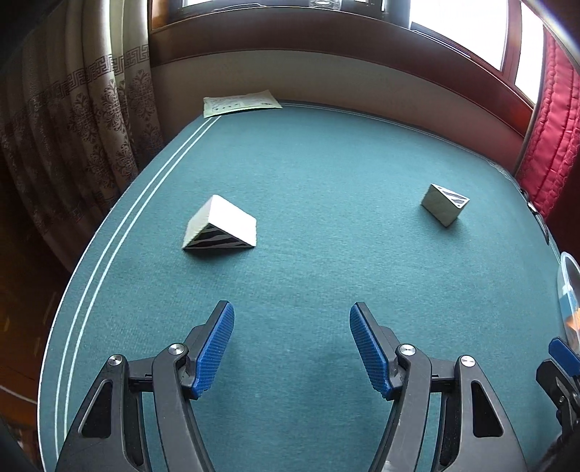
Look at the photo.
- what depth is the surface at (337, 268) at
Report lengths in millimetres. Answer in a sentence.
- The surface at (337, 268) appears at a camera distance of 163 millimetres.
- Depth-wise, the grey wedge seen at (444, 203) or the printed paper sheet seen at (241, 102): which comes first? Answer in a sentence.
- Between the printed paper sheet seen at (241, 102) and the grey wedge seen at (444, 203), the nearer to the camera turns out to be the grey wedge.
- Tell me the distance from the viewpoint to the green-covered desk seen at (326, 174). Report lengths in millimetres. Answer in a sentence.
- The distance between the lens and the green-covered desk seen at (326, 174) is 234 millimetres.
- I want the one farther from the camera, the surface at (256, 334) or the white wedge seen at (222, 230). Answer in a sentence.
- Checking the surface at (256, 334) against the white wedge seen at (222, 230), the farther from the camera turns out to be the white wedge seen at (222, 230).
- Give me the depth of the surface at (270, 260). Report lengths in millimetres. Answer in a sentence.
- The surface at (270, 260) is at a depth of 163 millimetres.
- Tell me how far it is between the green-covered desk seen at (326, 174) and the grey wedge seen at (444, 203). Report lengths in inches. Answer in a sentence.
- The distance from the green-covered desk seen at (326, 174) to the grey wedge seen at (444, 203) is 5.3 inches.
